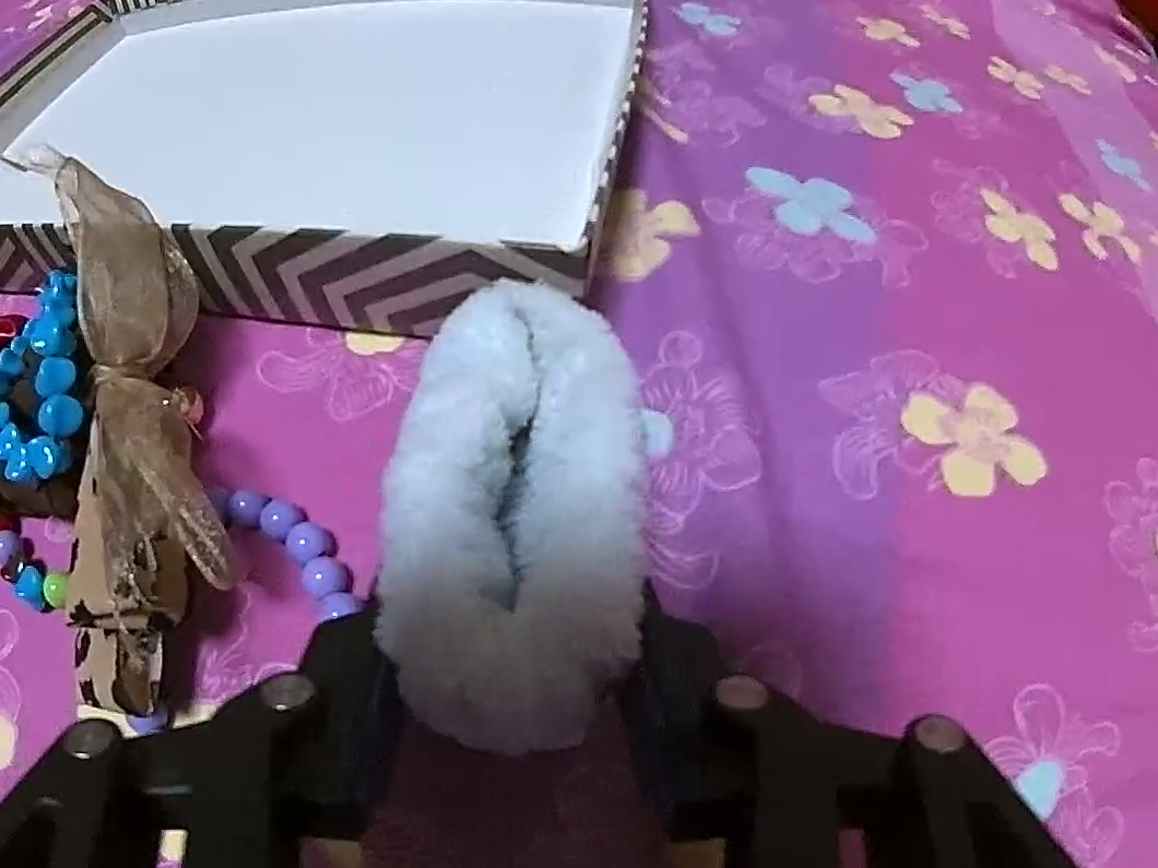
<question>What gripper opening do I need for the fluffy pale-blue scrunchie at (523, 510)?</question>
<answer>The real-world width of the fluffy pale-blue scrunchie at (523, 510) is close to 3.8cm.</answer>
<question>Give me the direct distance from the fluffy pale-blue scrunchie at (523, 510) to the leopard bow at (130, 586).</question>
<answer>The real-world distance between the fluffy pale-blue scrunchie at (523, 510) and the leopard bow at (130, 586) is approximately 7.4cm.</answer>
